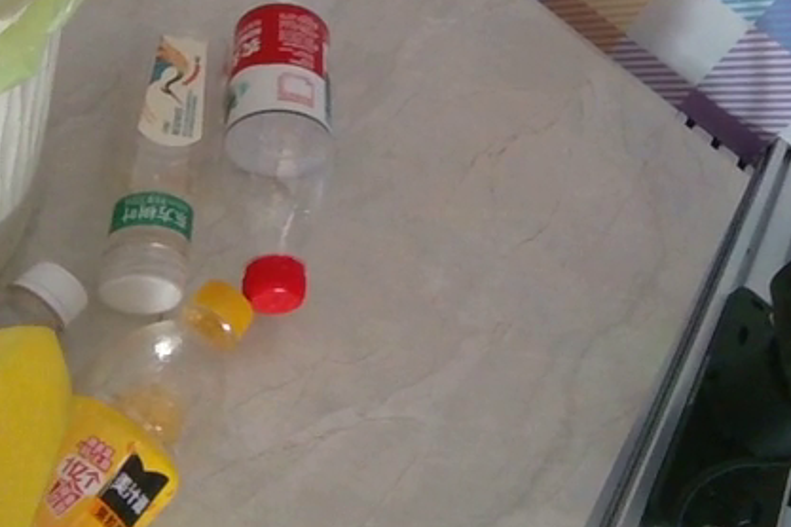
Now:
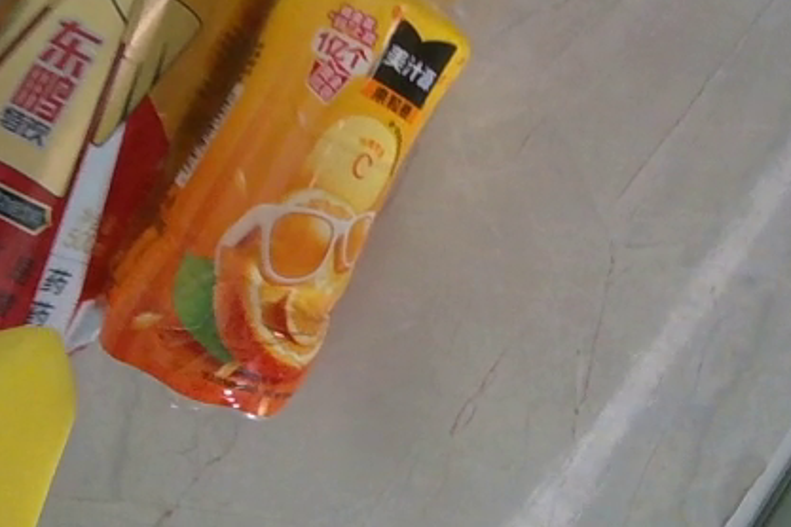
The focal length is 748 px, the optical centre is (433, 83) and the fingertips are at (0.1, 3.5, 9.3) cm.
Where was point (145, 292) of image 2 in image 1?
out of view
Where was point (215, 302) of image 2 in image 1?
out of view
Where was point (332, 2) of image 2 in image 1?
[83, 434]
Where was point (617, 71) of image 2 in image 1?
[291, 519]
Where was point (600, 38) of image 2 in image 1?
[281, 488]
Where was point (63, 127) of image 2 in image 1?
out of view
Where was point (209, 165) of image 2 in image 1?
out of view
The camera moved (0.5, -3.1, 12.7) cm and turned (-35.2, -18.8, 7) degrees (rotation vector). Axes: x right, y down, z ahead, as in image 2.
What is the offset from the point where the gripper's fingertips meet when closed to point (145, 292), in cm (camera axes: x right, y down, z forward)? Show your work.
In image 1: out of view, so can't triangulate
Estimated depth ≈ 19.5 cm
Right of the camera = (x − centre x) × depth ÷ focal length = (145 − 433) × 19.5 ÷ 748 = -7.5 cm
Down from the camera = (y − centre y) × depth ÷ focal length = (292 − 83) × 19.5 ÷ 748 = 5.4 cm
From the fingertips = (right, down, depth) − fingertips = (-7.5, 5.4, 19.5) − (0.1, 3.5, 9.3) = (-7.6, 1.9, 10.2) cm
Between the fingers? no
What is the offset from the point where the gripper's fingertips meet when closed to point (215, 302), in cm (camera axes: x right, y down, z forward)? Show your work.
In image 1: out of view, so can't triangulate
Estimated depth ≈ 19.3 cm
Right of the camera = (x − centre x) × depth ÷ focal length = (215 − 433) × 19.3 ÷ 748 = -5.6 cm
Down from the camera = (y − centre y) × depth ÷ focal length = (302 − 83) × 19.3 ÷ 748 = 5.7 cm
From the fingertips = (right, down, depth) − fingertips = (-5.6, 5.7, 19.3) − (0.1, 3.5, 9.3) = (-5.7, 2.2, 10.0) cm
Between the fingers? no
